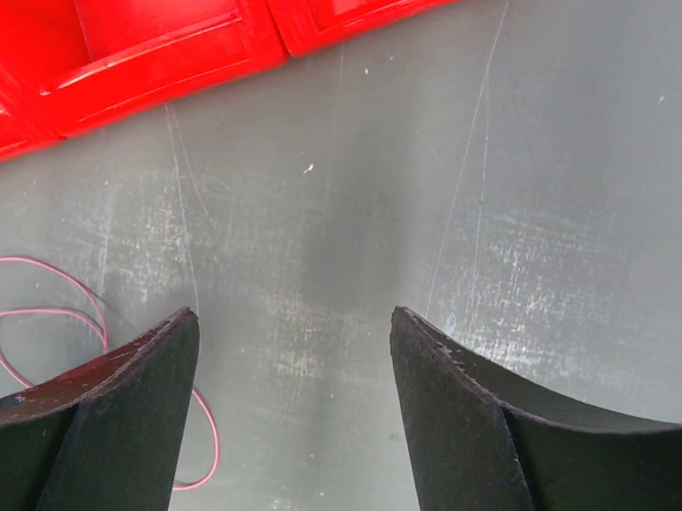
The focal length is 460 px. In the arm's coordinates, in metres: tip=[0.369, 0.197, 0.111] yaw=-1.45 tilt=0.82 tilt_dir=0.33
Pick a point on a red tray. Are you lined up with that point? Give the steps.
Red tray: at (92, 46)
Where the gripper would land, going straight down: (336, 281)
Gap right in the picture ≈ -0.133 m
Gap up in the picture ≈ 0.126 m
Picture right, in the arm's axes = (cos(yaw), sin(yaw)) = (cos(-1.45), sin(-1.45)) = (0.121, -0.993)
Picture up, in the arm's axes = (-sin(yaw), cos(yaw)) = (0.993, 0.121)
Move = gap right · picture right + gap up · picture up = -0.133 · (0.121, -0.993) + 0.126 · (0.993, 0.121) = (0.109, 0.147) m
Goal = tip + move = (0.369, 0.197) + (0.109, 0.147) = (0.478, 0.344) m
Distance to move = √(0.109² + 0.147²) = 0.183 m
Lined up (within 0.02 m)? 0.183 ≥ 0.02, so no
